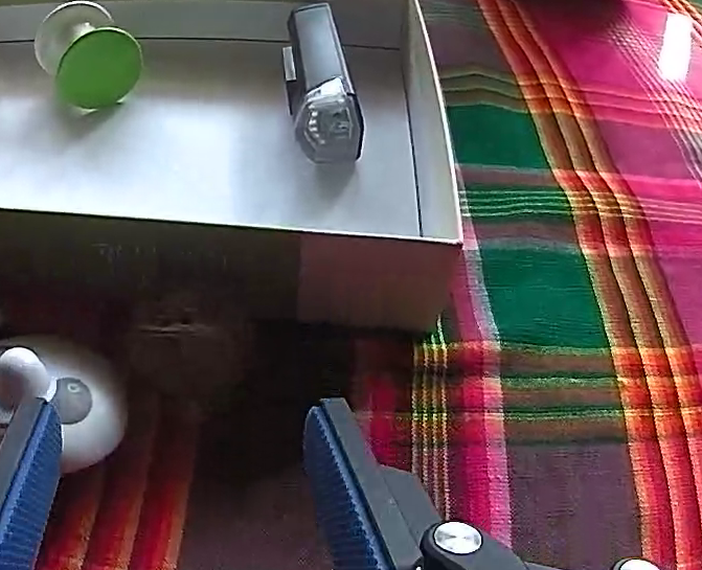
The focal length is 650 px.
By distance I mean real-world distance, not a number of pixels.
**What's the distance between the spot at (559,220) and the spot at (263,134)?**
10.6 cm

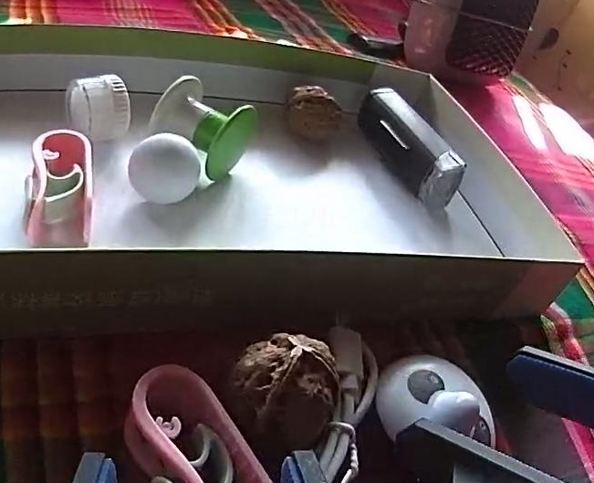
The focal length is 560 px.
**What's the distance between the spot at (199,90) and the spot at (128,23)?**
14.4 cm

